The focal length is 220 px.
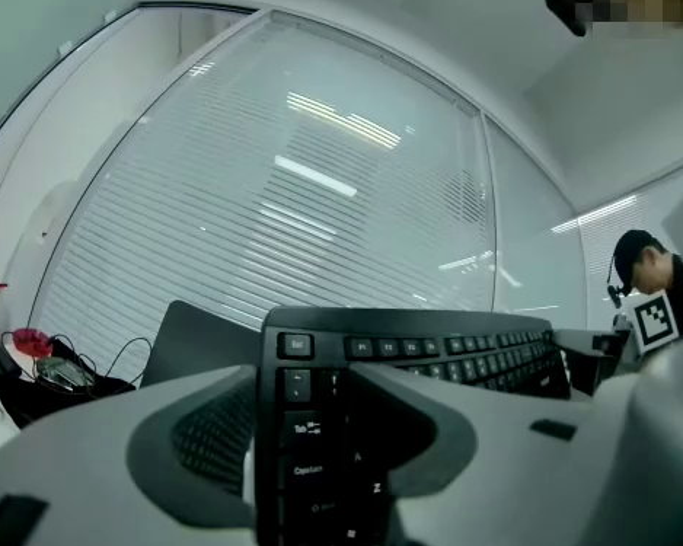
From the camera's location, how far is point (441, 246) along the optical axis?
63.9 centimetres

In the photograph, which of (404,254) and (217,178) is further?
(404,254)

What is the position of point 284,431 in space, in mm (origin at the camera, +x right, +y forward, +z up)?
(-25, 94, -79)

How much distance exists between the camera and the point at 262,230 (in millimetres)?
448

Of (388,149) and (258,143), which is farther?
(388,149)

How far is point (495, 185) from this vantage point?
0.821 metres

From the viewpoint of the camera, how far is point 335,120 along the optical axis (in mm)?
594

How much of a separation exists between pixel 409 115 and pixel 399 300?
71.1 centimetres

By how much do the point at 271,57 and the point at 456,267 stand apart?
964 mm

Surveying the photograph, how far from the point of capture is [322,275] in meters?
0.482

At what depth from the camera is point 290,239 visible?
0.469 meters

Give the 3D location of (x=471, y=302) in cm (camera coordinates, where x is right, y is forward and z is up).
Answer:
(39.7, 64.6, -9.0)

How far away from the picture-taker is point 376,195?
1.914 feet

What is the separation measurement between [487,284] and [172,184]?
37.35 inches

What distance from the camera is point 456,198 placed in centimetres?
71.7

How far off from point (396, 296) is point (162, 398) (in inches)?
20.78

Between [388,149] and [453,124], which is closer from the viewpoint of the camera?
[388,149]

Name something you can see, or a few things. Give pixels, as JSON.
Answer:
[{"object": "keyboard", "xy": [321, 450]}]
